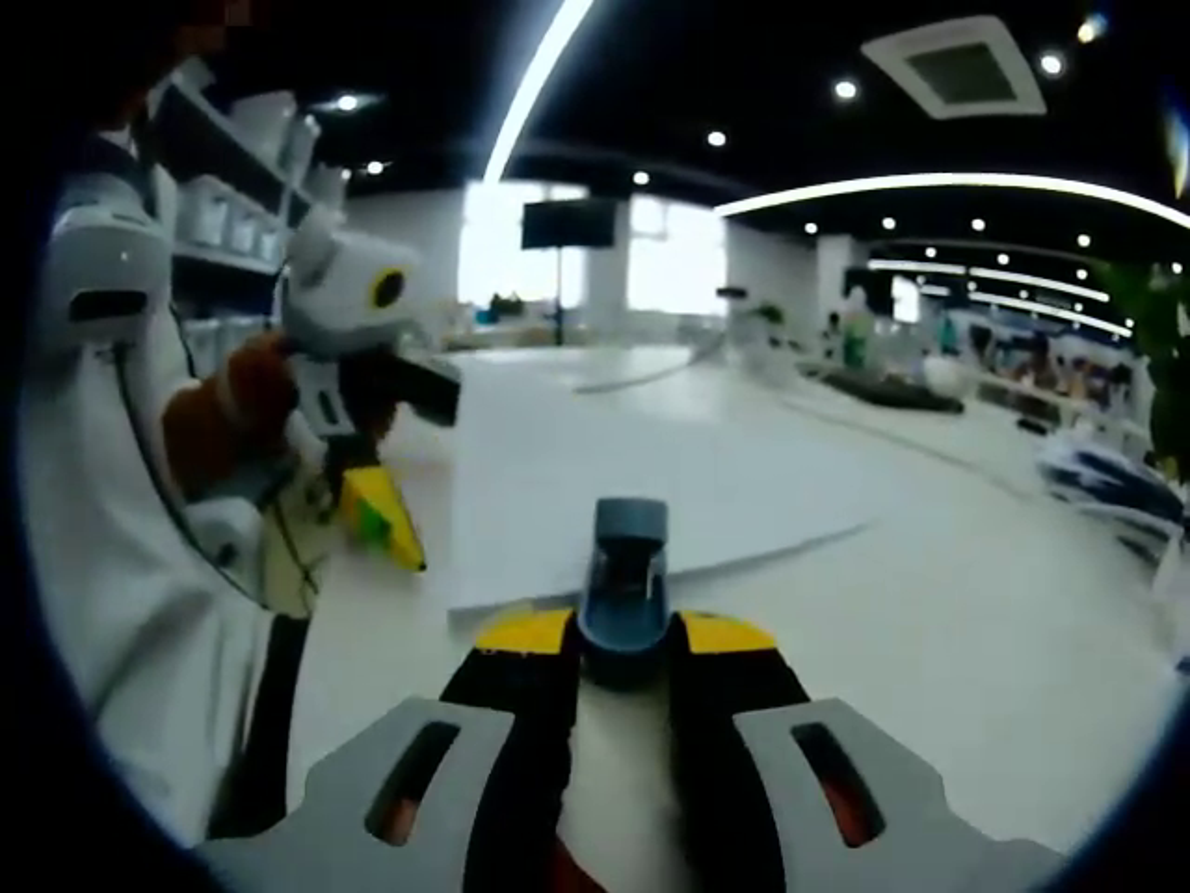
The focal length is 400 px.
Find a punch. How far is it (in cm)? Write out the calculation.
Pixel: (627, 568)
Opposite edges: (588, 577), (664, 577)
Size in the image = 664 − 588 = 76 px
Physical size ≈ 2.5 cm
Distance from the camera = focal length × physical size ÷ size in the image = 400 × 2.5 ÷ 76 = 13.2 cm
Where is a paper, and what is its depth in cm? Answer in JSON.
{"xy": [744, 493], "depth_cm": 23.7}
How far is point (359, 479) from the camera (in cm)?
13.8
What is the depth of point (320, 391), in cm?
15.5
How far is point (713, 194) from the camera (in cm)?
469.1
